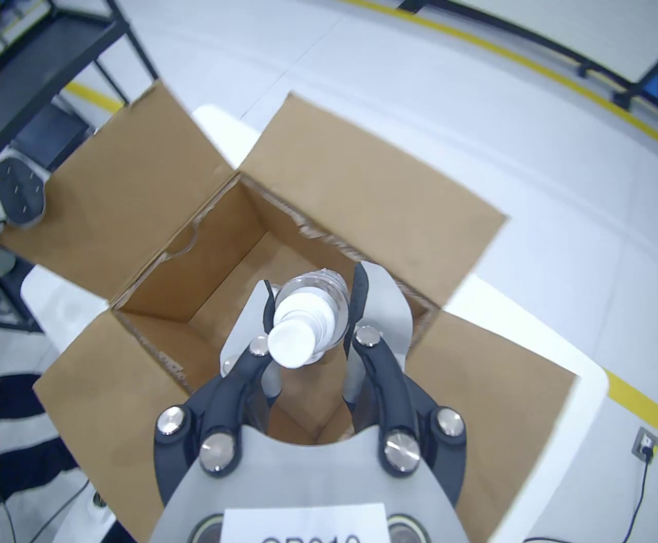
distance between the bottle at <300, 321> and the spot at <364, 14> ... 2304 mm
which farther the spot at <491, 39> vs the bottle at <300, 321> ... the spot at <491, 39>
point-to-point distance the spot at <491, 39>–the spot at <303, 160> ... 2103 mm
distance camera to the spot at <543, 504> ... 328 mm
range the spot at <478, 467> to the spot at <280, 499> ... 213 mm
